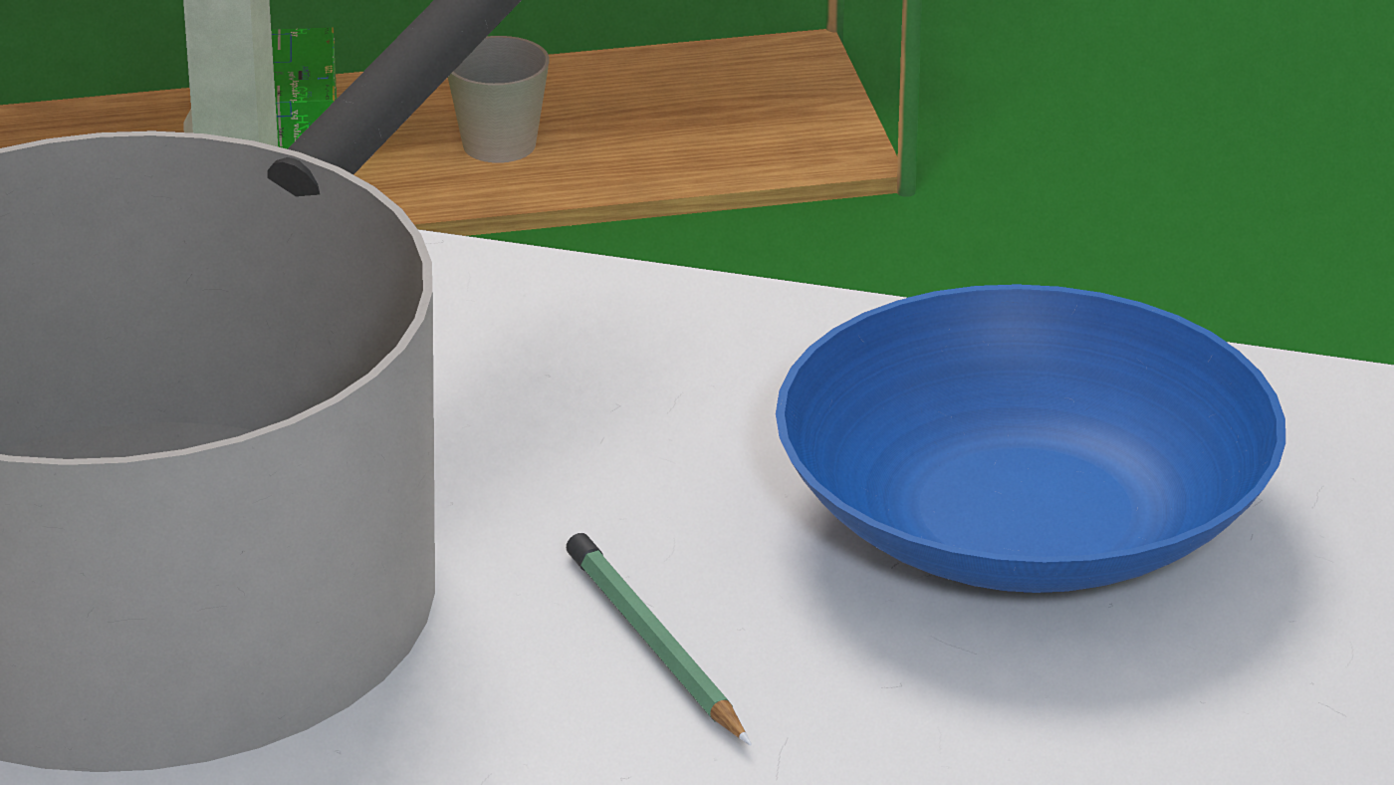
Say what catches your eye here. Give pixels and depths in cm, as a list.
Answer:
- bowl (1030, 434): 143.4 cm

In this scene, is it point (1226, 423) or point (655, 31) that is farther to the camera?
point (655, 31)

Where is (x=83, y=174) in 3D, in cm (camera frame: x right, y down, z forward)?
(-20.4, -7.2, 138.8)

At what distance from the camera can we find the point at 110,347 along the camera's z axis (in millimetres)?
1424

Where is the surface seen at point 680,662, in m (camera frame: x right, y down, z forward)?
(-0.005, 0.085, 1.317)

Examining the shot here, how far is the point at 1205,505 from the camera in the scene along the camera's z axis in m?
1.38

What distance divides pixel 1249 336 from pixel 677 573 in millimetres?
1907

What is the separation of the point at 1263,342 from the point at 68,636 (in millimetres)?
2066

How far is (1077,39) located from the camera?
11.940 feet

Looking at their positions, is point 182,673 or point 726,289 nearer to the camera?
point 182,673

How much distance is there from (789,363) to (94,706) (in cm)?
32.1

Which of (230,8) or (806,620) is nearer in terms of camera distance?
(806,620)

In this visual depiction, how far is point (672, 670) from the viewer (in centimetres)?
131.9

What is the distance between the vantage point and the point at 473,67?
344.2 centimetres

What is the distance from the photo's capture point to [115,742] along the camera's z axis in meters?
1.28

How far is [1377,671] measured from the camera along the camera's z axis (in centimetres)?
132.7

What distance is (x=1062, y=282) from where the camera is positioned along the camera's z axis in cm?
329.4

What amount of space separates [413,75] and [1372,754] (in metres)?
0.39
